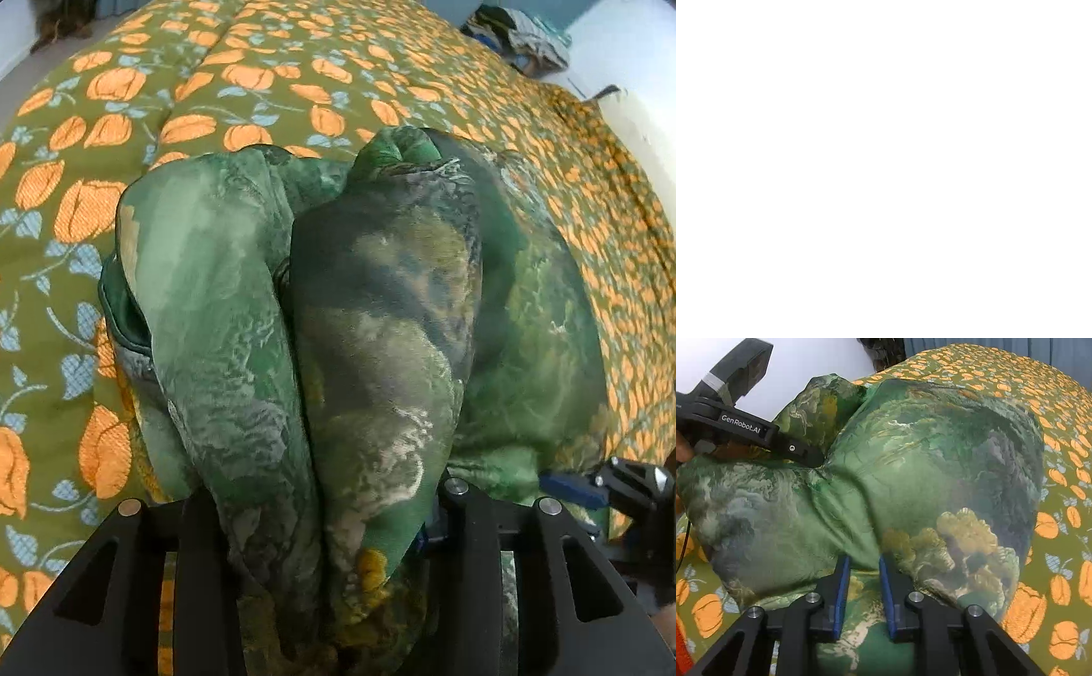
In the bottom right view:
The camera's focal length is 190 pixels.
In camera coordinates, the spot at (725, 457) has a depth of 0.103 m.
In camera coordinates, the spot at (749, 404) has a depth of 1.085 m.
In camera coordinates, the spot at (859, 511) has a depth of 0.118 m.
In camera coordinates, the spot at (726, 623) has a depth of 0.119 m.
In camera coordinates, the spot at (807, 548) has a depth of 0.108 m.
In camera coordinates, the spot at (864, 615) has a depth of 0.084 m.
